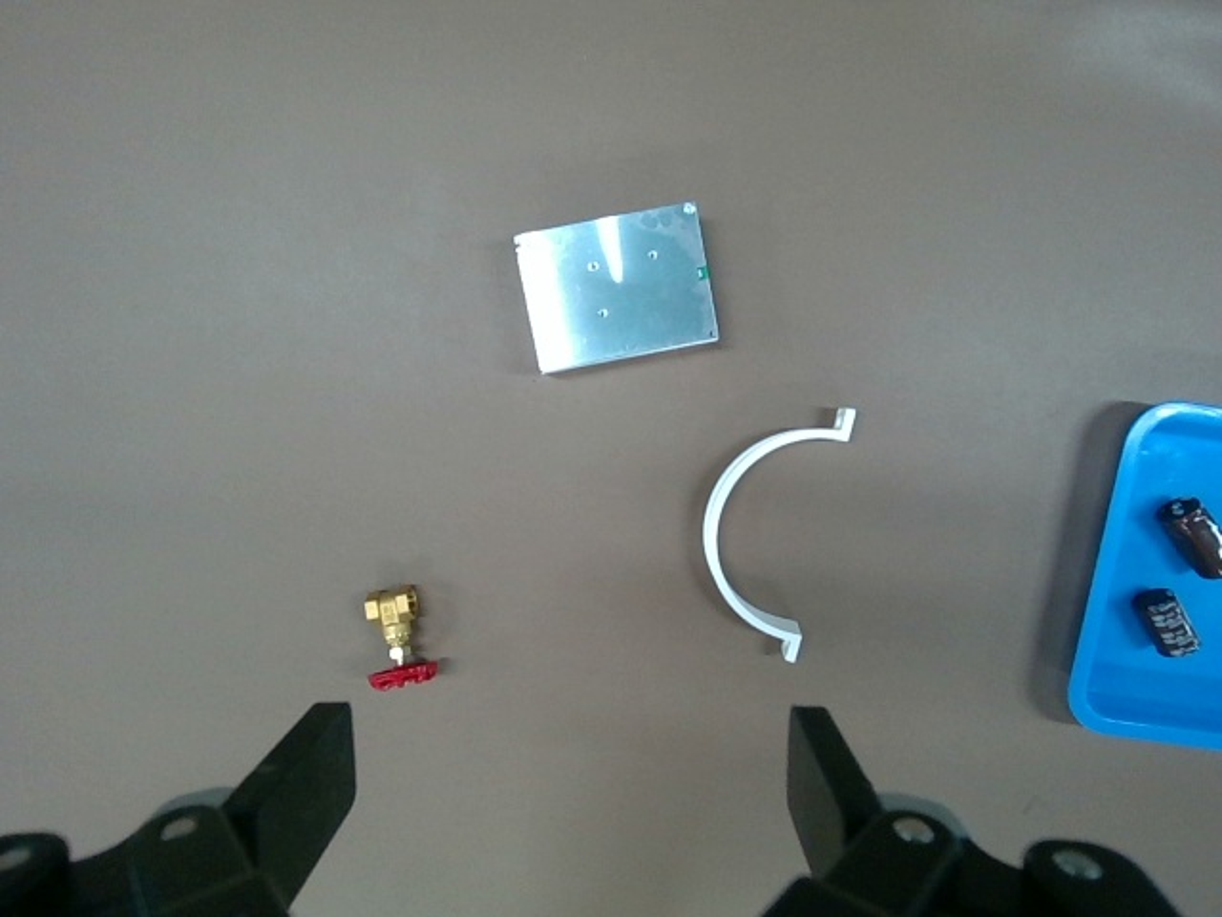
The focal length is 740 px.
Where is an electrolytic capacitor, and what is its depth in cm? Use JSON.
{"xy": [1190, 526], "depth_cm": 56.1}
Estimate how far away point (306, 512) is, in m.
0.58
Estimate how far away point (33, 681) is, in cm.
58.8
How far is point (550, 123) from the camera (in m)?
0.55
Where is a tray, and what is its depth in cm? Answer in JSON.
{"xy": [1131, 692], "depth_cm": 59.8}
